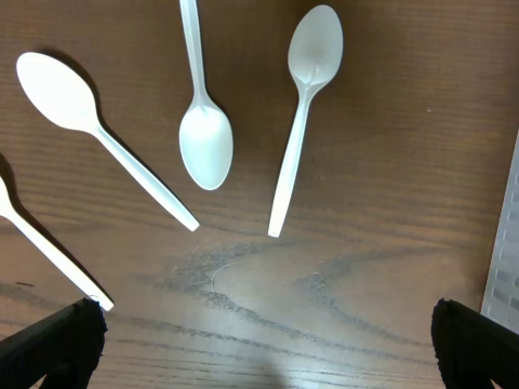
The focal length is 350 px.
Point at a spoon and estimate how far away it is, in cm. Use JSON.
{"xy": [58, 92], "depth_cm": 24.7}
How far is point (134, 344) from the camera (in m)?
0.264
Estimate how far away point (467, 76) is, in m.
0.249
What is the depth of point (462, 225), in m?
0.254
